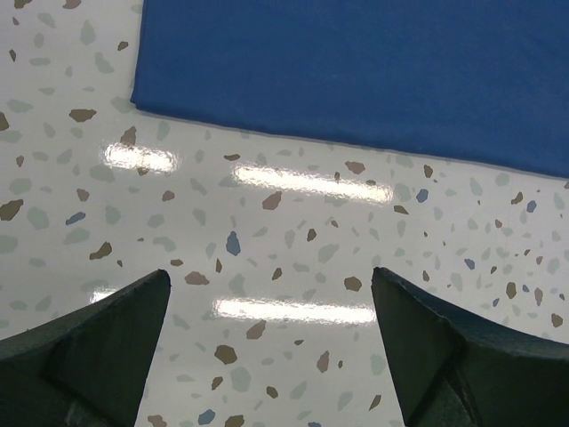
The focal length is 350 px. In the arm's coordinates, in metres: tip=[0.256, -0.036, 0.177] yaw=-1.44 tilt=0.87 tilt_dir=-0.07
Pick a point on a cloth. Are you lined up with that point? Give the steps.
Cloth: pixel (463, 80)
Where the gripper would land if it went straight down: (236, 244)
Error right in the image: about 0.237 m
Error up in the image: about 0.170 m
Image right, in the arm's axes = (cos(yaw), sin(yaw)) = (cos(-1.44), sin(-1.44)) = (0.130, -0.991)
Image up, in the arm's axes = (-sin(yaw), cos(yaw)) = (0.991, 0.130)
Move = error right * image right + error up * image up = 0.237 * (0.130, -0.991) + 0.170 * (0.991, 0.130) = (0.199, -0.213) m
Target = tip + move = (0.256, -0.036) + (0.199, -0.213) = (0.455, -0.249) m
Length of the move = sqrt(0.199^2 + (-0.213)^2) = 0.291 m
Lined up (within 0.02 m)? 0.291 >= 0.02, so no
